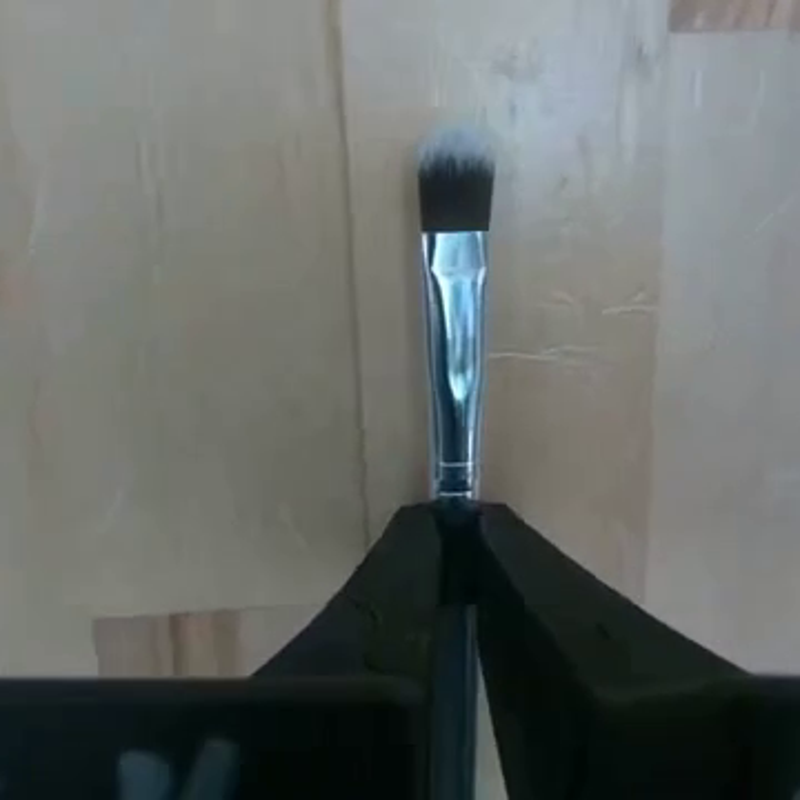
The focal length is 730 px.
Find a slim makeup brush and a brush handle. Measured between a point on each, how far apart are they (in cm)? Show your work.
Slim makeup brush: at (454, 156), depth ≈ 9.9 cm
Brush handle: at (454, 252), depth ≈ 9.9 cm
Offset across the image ≈ 1.3 cm
Depth offset = 9.9 - 9.9 = 0.0 cm
Distance = √(offset across the image² + depth offset²) = √(1.3² + 0.0²) = 1.3 cm
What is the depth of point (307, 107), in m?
0.096
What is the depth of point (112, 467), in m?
0.106
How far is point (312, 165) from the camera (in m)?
0.098
